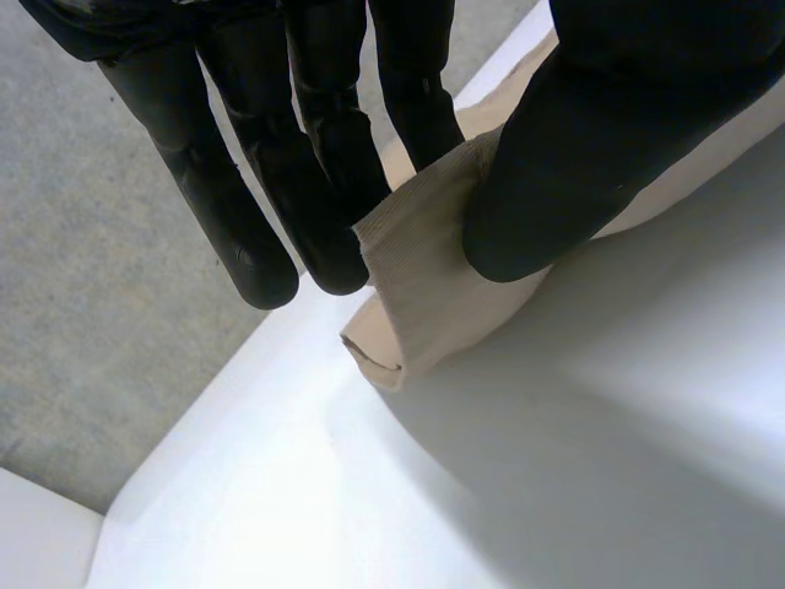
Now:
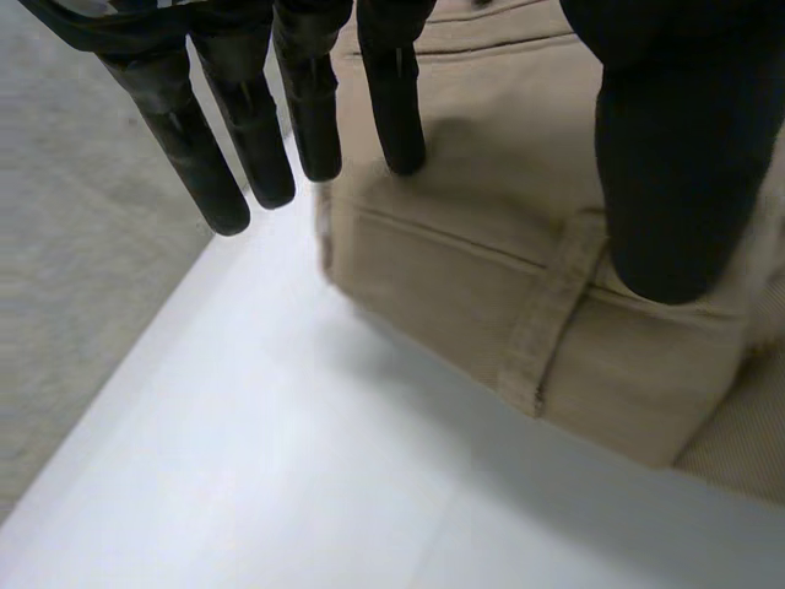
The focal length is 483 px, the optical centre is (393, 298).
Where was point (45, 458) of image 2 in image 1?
[242, 339]
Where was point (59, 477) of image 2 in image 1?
[262, 347]
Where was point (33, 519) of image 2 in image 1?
[244, 373]
